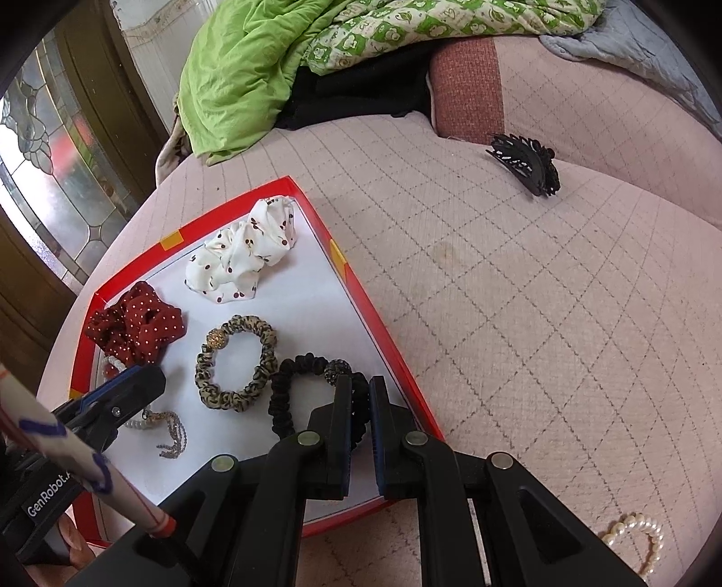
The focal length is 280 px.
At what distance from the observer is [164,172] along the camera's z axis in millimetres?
475

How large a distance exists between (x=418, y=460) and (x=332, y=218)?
20.8cm

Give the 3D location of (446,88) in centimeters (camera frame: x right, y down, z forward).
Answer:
(13.1, -32.3, 29.0)

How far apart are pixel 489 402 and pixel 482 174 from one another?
9.17 inches

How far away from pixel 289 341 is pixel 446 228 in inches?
5.71

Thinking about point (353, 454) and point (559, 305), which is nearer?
point (353, 454)

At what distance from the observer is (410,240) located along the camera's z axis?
0.660 feet

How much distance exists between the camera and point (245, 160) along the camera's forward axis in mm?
342

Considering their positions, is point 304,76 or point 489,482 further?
point 304,76

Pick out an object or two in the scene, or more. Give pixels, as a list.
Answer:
- pearl bracelet (636, 538)
- black hair tie (283, 398)
- leopard-print hair tie (235, 361)

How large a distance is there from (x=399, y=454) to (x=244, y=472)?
45 millimetres

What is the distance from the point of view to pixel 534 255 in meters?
0.173

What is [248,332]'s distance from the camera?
167 mm

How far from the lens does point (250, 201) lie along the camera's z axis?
240 millimetres

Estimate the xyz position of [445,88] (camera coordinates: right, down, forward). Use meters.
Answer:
(0.129, -0.323, 0.290)

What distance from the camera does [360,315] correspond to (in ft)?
0.524

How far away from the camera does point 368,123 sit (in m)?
0.334

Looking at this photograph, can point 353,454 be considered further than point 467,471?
Yes
